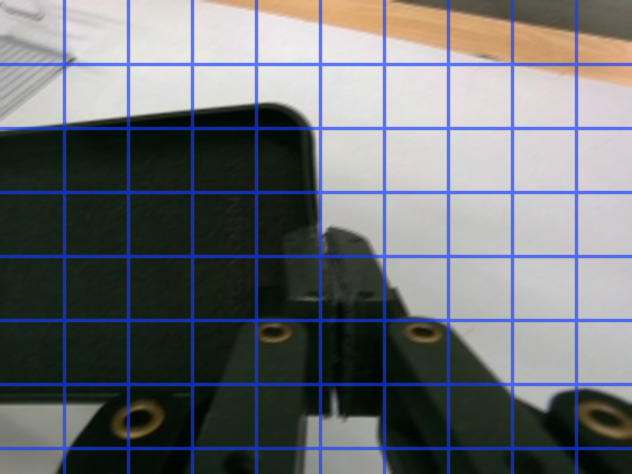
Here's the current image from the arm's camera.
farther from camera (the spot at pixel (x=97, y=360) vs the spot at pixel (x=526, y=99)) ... the spot at pixel (x=526, y=99)
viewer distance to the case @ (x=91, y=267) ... 10.0 cm
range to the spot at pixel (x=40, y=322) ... 9.8 cm
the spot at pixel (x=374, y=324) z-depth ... 7.5 cm
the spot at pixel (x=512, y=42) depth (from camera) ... 37.9 cm
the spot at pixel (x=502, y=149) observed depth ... 27.8 cm
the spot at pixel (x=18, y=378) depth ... 9.5 cm
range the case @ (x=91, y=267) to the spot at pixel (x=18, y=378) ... 3.0 cm
